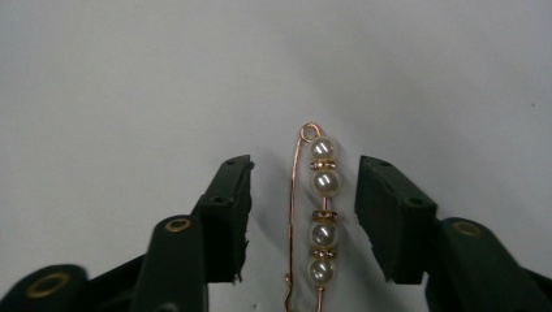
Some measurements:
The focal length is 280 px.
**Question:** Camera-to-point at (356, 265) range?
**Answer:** Around 104 millimetres.

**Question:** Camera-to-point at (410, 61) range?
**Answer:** Around 113 millimetres.

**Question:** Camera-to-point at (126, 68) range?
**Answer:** Around 129 millimetres.

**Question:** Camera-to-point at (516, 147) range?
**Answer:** Around 103 millimetres.

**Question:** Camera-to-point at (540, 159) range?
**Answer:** Around 102 millimetres.

